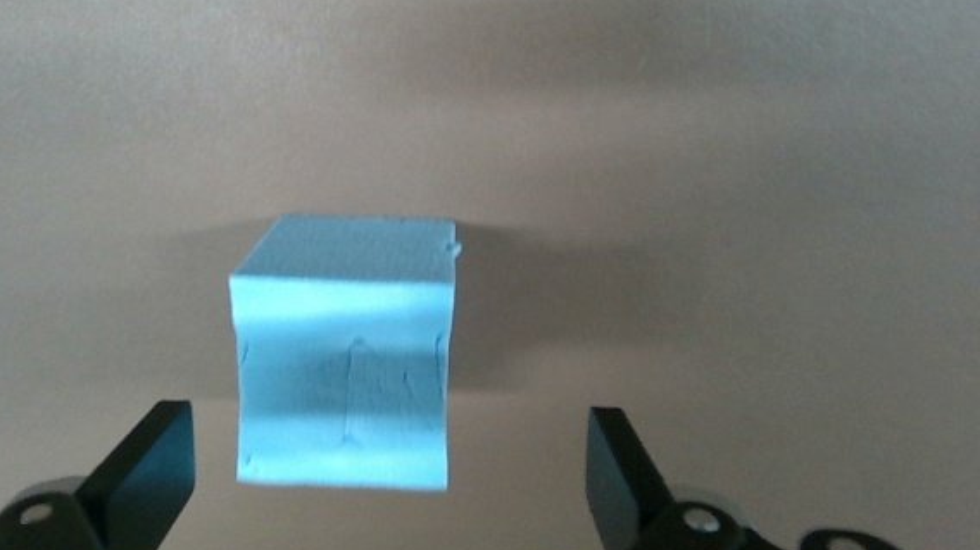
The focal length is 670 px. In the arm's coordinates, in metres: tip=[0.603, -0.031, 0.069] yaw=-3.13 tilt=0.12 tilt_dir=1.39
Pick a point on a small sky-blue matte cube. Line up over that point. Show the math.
Small sky-blue matte cube: pixel (342, 356)
Going straight down, the gripper lands at: (394, 427)
Gap right in the image ≈ -0.013 m
Gap up in the image ≈ 0.020 m
Image right, in the arm's axes = (cos(yaw), sin(yaw)) = (cos(-3.13), sin(-3.13)) = (-1.000, -0.012)
Image up, in the arm's axes = (-sin(yaw), cos(yaw)) = (0.012, -1.000)
Move = gap right * image right + gap up * image up = -0.013 * (-1.000, -0.012) + 0.020 * (0.012, -1.000) = (0.013, -0.020) m
Goal = tip + move = (0.603, -0.031) + (0.013, -0.020) = (0.616, -0.051) m
Length of the move = sqrt(0.013^2 + (-0.020)^2) = 0.024 m
Lined up already (within 0.02 m)? 0.024 >= 0.02, so no
